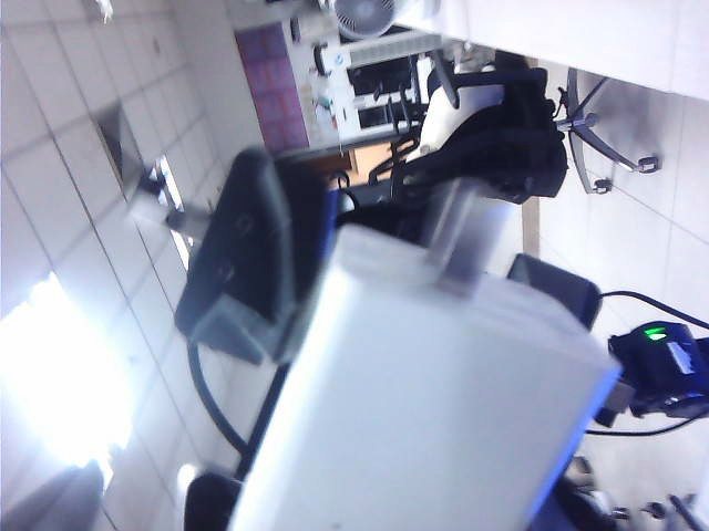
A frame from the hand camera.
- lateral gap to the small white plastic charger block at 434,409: Right 20mm
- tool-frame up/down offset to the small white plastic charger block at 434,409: Up 22mm
